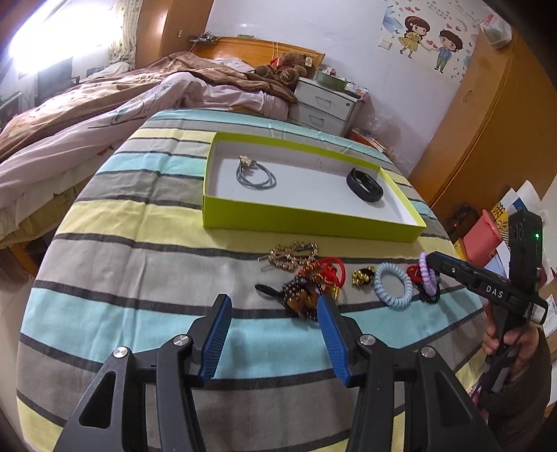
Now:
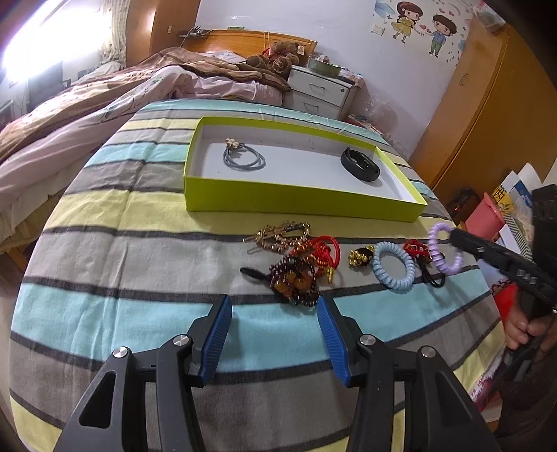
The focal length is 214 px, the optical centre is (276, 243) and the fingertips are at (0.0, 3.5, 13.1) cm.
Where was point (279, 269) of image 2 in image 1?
[291, 288]
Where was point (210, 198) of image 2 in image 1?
[226, 217]
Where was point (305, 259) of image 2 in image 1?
[313, 278]
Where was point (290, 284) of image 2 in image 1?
[301, 301]
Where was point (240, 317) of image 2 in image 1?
[255, 329]
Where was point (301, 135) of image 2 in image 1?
[310, 154]
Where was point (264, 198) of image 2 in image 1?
[276, 218]
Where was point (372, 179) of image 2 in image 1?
[375, 200]
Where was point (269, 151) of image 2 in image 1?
[280, 169]
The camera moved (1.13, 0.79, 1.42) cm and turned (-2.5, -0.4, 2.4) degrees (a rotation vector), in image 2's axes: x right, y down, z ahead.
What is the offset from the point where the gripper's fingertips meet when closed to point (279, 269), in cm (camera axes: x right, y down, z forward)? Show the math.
Same point in image 1: (291, 288)
Lens distortion: too large to triangulate
Depth: about 13.2 cm
Right of the camera = (x - centre x) * depth / focal length = (279 - 276) * 13.2 / 214 = 0.2 cm
Down from the camera = (y - centre y) * depth / focal length = (269 - 243) * 13.2 / 214 = 1.6 cm
From the fingertips = (right, down, depth) - fingertips = (0.2, 1.6, 13.2) - (0.0, 3.5, 13.1) = (0.2, -1.9, 0.1) cm
Is that point where the fingertips would close? maybe
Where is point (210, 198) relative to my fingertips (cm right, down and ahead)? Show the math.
Same point in image 1: (226, 217)
Lens distortion: too large to triangulate
Depth: about 16.2 cm
Right of the camera: about -5.3 cm
Down from the camera: about -3.6 cm
From the fingertips = (right, down, depth) - fingertips = (-5.3, -3.6, 16.2) - (0.0, 3.5, 13.1) = (-5.3, -7.1, 3.1) cm
Is that point where the fingertips would close? no
